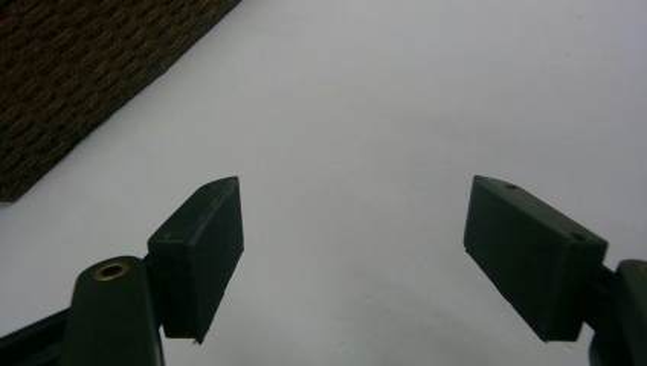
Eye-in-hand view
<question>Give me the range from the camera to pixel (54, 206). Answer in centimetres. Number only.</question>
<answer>27.8</answer>
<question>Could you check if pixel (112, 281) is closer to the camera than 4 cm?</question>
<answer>no</answer>
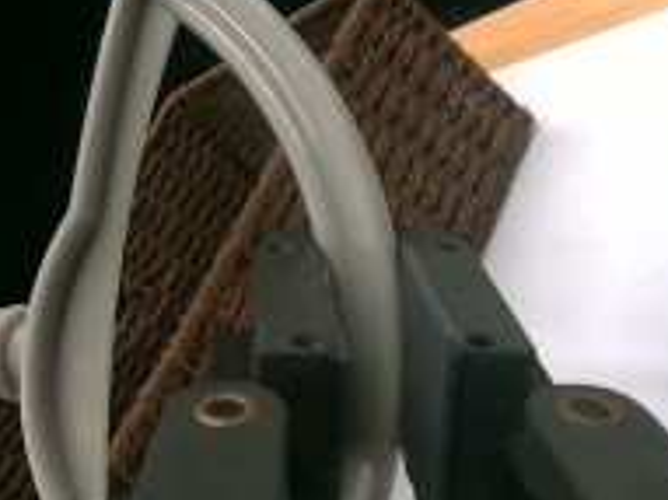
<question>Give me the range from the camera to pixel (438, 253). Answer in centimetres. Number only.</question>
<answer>9.6</answer>
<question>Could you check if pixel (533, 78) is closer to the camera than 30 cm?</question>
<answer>no</answer>
